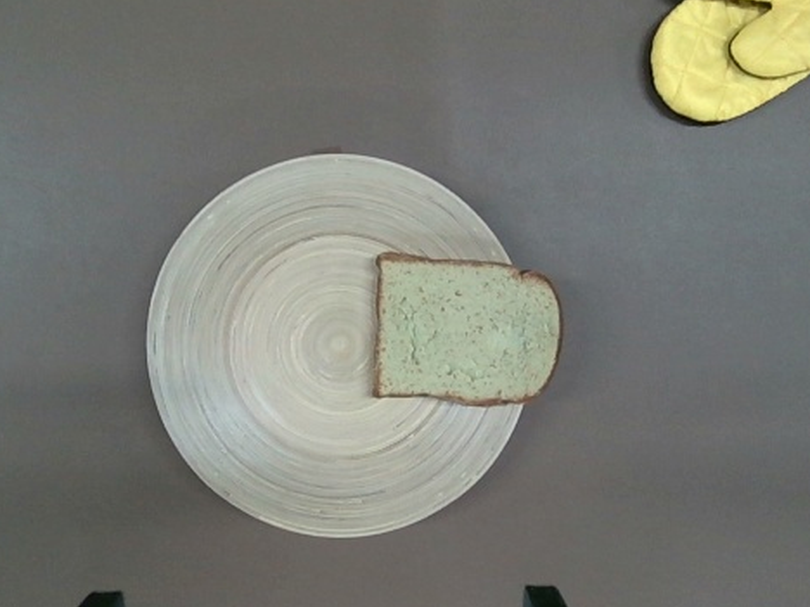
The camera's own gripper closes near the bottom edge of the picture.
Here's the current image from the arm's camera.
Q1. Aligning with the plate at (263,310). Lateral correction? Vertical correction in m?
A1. left by 0.077 metres, then up by 0.059 metres

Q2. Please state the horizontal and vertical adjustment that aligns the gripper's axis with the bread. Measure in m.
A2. right by 0.083 metres, then up by 0.047 metres

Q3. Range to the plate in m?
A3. about 0.548 metres

